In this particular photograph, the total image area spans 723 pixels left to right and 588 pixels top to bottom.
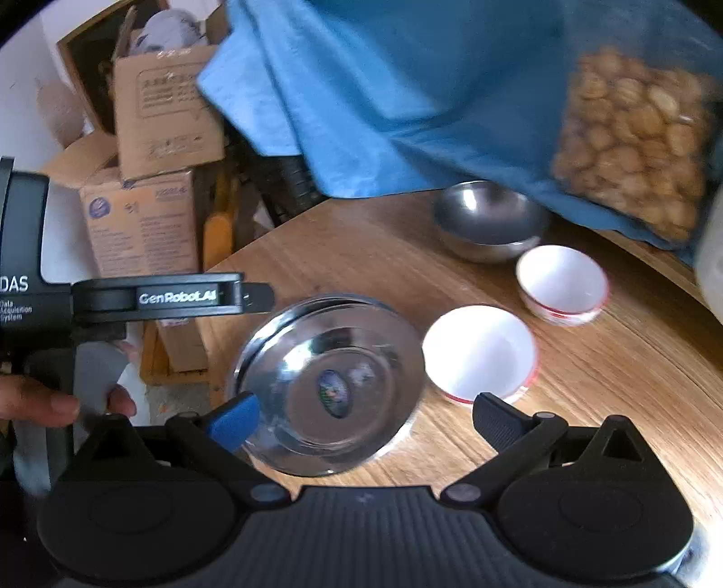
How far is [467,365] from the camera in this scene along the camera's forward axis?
0.26m

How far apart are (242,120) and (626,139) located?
42.4cm

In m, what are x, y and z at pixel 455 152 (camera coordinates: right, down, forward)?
(0.116, -0.203, 0.380)

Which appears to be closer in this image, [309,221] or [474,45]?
[474,45]

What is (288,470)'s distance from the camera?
22.0cm

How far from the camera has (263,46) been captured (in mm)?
315

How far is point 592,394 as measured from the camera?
22.8 centimetres

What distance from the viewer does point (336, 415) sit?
0.878 feet

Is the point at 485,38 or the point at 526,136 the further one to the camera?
the point at 526,136

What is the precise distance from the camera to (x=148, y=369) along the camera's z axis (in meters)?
0.77

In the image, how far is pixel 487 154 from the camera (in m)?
0.36

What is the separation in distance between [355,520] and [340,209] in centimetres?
46.3

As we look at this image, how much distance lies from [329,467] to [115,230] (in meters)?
0.53

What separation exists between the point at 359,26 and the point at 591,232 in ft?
1.31

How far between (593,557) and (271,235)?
0.50 metres

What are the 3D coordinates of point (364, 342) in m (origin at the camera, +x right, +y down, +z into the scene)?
(0.000, 0.025, 0.303)

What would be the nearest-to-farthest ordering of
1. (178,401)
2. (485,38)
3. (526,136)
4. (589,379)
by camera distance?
(589,379) → (485,38) → (526,136) → (178,401)

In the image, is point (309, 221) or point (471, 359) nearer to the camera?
point (471, 359)

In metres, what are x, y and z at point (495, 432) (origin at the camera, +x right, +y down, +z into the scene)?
(0.045, 0.041, 0.104)

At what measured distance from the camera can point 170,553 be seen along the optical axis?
0.04 m

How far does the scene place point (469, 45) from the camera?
0.927 feet

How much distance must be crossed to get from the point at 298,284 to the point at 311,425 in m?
0.18

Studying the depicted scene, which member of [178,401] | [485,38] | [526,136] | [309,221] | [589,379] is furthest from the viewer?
[178,401]
